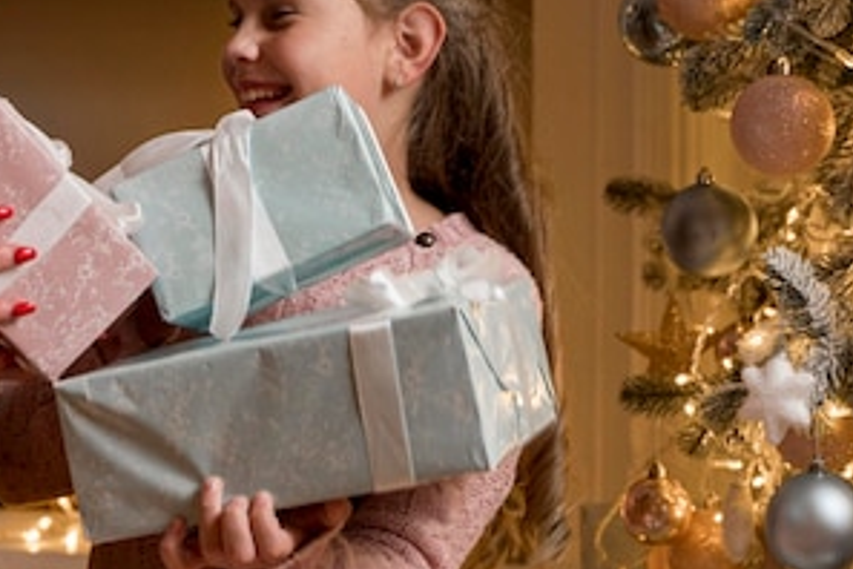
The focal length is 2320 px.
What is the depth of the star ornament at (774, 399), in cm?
207.8
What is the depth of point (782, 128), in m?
2.152
